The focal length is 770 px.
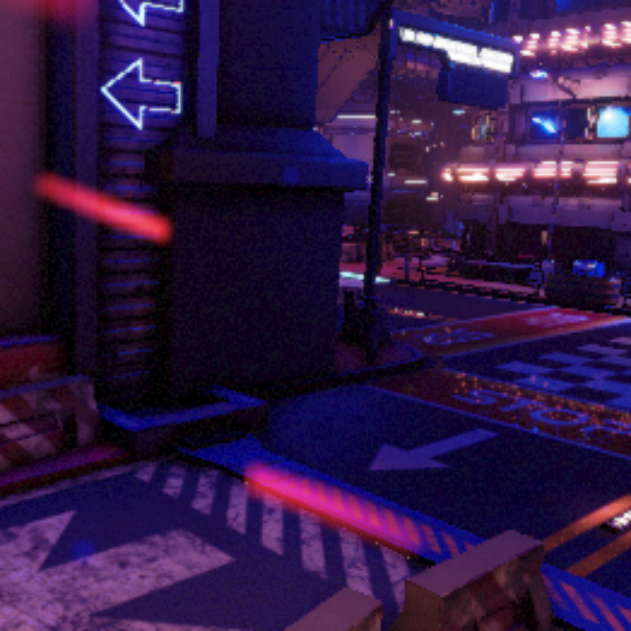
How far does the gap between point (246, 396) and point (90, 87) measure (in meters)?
5.09

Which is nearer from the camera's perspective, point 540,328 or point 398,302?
point 540,328

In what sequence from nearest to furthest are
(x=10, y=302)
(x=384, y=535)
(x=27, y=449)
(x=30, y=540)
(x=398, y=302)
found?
(x=30, y=540) < (x=384, y=535) < (x=27, y=449) < (x=10, y=302) < (x=398, y=302)

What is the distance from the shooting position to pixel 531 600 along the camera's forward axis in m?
6.57

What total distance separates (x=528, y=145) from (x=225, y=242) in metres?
22.8

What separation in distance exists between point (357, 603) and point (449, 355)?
518 inches

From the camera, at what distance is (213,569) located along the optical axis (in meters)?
7.34

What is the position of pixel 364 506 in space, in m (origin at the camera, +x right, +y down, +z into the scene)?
(0.51, 2.22, 8.99)

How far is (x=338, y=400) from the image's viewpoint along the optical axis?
13.7 metres

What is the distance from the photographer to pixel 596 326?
2368cm

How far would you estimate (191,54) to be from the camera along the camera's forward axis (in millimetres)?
11657

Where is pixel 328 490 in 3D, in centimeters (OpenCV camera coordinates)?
(10, 213, 939)

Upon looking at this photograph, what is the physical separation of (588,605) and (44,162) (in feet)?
28.5

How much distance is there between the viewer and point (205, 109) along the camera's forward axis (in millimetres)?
11821

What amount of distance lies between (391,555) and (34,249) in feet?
21.6

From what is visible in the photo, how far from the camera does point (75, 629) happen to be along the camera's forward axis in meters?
6.09

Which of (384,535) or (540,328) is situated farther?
(540,328)

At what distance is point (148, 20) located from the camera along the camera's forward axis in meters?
11.1

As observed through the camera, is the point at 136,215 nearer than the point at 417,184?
Yes

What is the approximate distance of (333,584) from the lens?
24.0 feet

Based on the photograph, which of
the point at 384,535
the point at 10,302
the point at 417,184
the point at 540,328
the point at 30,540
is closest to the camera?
the point at 30,540

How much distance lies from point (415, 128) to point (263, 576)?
59.8 meters

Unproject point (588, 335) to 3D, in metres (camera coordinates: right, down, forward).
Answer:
(7.10, 0.60, 21.96)
